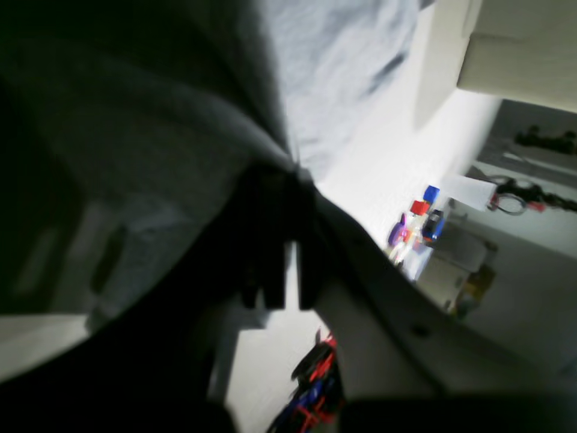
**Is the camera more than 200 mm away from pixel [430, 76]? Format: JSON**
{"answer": true}

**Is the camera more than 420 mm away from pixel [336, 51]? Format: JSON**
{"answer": false}

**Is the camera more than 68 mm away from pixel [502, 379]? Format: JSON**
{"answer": false}

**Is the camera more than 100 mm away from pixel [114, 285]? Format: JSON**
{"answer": true}

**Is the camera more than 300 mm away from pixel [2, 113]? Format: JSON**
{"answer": false}

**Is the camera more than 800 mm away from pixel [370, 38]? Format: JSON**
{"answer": false}

